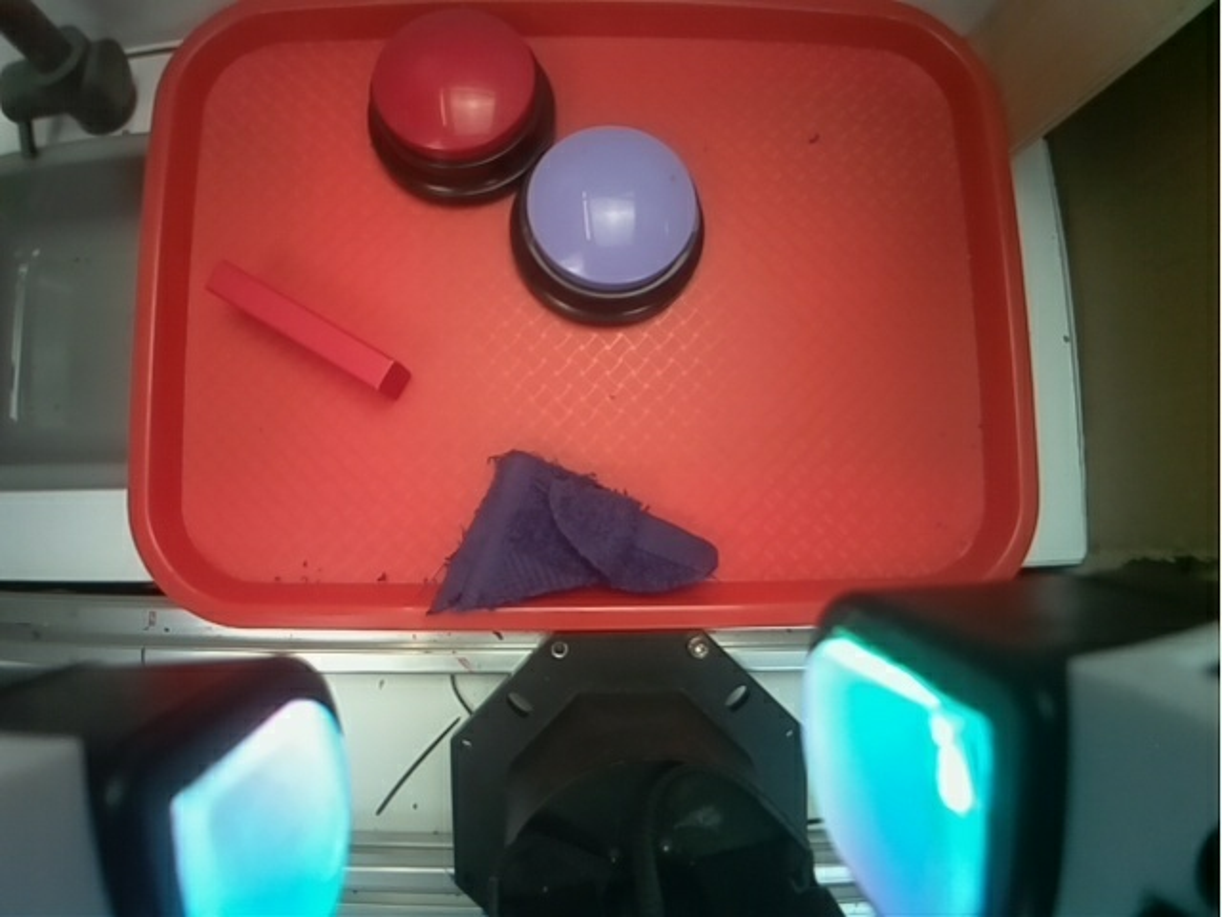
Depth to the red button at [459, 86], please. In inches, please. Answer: 10.1 in
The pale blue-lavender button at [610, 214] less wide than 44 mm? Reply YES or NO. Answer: NO
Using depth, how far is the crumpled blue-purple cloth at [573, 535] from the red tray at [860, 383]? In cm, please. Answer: 15.2 cm
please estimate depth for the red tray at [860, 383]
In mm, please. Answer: 291 mm
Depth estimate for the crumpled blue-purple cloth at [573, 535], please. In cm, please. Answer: 26.2 cm
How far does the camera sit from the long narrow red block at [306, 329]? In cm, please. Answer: 25.9 cm
